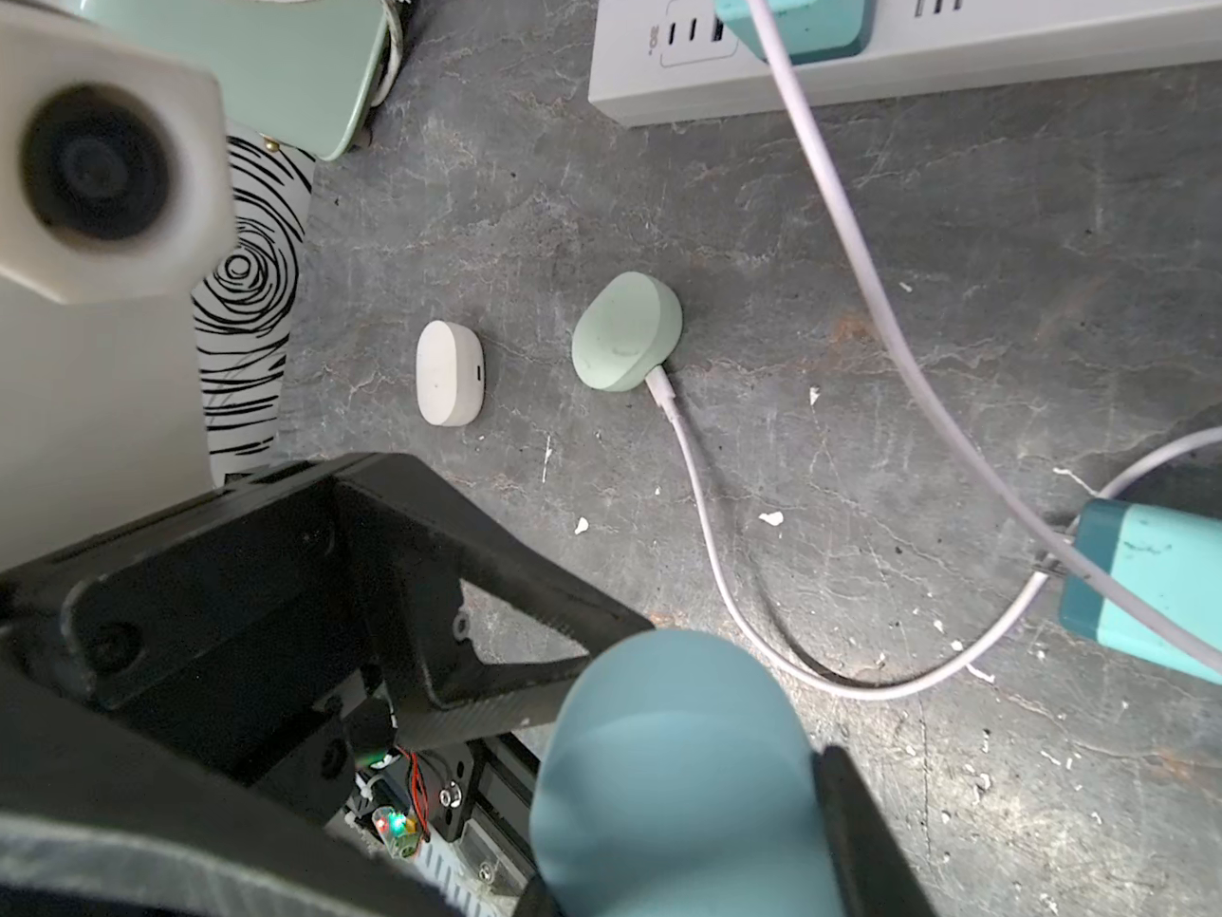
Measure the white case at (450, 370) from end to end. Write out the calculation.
True size: about 6.2 cm
Edges: (450, 323), (450, 426)
Size in pixels = 426 - 323 = 103 px
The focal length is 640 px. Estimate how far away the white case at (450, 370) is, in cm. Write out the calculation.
Distance from the camera = focal length * true size / size in pixels = 640 * 6.2 / 103 = 38.5 cm
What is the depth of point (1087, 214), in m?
0.243
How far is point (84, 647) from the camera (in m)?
0.083
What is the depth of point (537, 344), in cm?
38.0
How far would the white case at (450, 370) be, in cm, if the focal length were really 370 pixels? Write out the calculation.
Distance from the camera = focal length * true size / size in pixels = 370 * 6.2 / 103 = 22.3 cm
